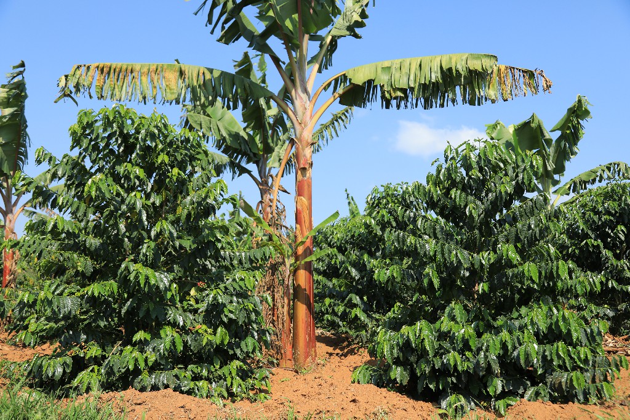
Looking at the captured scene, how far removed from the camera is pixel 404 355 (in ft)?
22.7

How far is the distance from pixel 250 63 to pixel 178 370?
5.83 m

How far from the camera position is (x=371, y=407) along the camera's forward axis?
6.23m

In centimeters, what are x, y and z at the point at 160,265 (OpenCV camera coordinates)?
(-195, 70, 687)

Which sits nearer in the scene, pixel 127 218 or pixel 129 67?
pixel 127 218

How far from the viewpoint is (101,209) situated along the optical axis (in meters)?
6.81

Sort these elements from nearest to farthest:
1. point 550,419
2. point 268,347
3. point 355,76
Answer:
point 550,419
point 268,347
point 355,76

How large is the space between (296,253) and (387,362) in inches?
83.6

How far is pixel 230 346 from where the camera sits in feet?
22.1

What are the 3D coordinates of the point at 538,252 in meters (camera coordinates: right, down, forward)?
(2.72, 0.52, 6.61)

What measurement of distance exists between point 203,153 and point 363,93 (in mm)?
3505

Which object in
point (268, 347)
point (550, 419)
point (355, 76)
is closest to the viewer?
point (550, 419)

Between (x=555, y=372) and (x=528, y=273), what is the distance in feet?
4.43

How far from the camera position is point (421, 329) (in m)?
6.59

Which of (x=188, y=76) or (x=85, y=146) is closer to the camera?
(x=85, y=146)

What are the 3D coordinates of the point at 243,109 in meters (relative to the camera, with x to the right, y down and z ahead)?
(-1.20, -1.68, 9.06)

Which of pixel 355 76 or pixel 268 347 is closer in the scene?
pixel 268 347

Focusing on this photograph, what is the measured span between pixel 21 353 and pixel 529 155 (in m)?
8.66

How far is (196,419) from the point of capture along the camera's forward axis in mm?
5742

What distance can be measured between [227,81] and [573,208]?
6631 mm

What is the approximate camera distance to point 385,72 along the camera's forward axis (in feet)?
28.6

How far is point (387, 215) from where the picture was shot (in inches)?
286

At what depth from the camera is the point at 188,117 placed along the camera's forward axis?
10.5 m
